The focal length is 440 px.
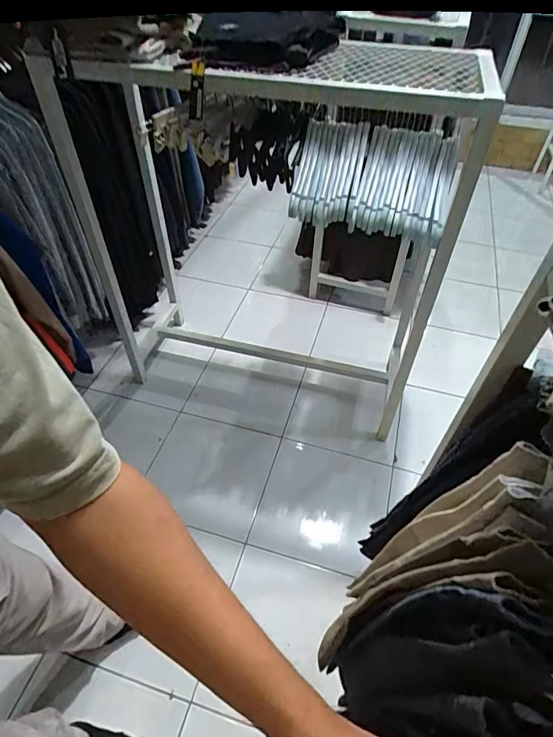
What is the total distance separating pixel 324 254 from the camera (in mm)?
1895

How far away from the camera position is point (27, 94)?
1.095 metres

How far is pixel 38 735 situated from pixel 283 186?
1257 mm

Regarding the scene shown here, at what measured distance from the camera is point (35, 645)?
33.64 inches

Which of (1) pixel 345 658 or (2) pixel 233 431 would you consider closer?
(1) pixel 345 658

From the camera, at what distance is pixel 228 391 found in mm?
1713

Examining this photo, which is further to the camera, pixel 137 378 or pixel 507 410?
pixel 137 378

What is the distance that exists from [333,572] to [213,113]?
4.239 ft

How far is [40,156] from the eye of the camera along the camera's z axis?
121.8cm

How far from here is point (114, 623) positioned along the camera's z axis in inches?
42.32

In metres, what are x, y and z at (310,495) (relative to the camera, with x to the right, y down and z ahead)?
(0.117, 0.437, 1.503)

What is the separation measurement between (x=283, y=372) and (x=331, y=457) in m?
0.385

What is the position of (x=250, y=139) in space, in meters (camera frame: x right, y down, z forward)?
(-0.058, -0.506, 0.964)

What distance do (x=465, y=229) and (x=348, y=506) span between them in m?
1.739

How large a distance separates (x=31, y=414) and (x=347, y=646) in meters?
0.532

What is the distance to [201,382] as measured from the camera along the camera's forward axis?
1747mm

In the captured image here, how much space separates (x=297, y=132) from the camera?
105.4cm

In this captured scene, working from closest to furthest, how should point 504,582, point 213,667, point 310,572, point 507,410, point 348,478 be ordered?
point 213,667, point 504,582, point 507,410, point 310,572, point 348,478

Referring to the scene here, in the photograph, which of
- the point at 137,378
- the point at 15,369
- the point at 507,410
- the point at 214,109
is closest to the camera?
the point at 15,369

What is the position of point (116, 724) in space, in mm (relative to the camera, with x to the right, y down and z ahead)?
(-368, 821, 1008)

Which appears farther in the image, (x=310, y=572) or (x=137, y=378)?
(x=137, y=378)

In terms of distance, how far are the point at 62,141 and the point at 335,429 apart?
3.992 feet

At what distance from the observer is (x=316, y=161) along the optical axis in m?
0.985
